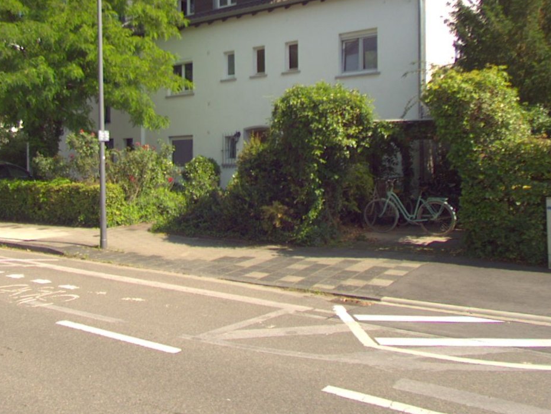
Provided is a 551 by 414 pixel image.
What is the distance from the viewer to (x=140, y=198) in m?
16.5

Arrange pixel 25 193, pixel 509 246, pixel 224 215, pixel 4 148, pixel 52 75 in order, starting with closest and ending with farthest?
pixel 509 246
pixel 224 215
pixel 52 75
pixel 25 193
pixel 4 148

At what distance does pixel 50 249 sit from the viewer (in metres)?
11.4

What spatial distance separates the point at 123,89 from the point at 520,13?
10067 mm

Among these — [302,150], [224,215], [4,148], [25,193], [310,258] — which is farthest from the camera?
[4,148]

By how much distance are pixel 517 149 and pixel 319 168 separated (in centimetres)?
337

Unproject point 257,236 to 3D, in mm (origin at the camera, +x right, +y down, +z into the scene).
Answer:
(-385, 590, 12235)

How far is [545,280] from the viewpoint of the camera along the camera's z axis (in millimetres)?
8912

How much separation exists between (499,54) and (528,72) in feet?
2.17

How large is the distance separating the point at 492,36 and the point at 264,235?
635 centimetres

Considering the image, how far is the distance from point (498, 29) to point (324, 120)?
424 cm

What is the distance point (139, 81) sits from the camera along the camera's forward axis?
58.0ft

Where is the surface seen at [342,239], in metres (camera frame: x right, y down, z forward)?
(1.27, 0.62, 12.06)

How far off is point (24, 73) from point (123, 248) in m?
7.16

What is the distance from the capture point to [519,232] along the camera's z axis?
32.5 feet

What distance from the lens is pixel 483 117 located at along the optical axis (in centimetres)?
969

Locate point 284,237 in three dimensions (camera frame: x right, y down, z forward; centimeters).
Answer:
(16, 58, 1197)

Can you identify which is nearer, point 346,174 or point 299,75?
point 346,174

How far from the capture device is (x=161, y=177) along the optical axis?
16.8 metres

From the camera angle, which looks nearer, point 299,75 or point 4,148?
point 299,75

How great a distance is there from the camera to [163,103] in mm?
21191

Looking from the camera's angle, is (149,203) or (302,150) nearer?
(302,150)

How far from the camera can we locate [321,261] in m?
10.3
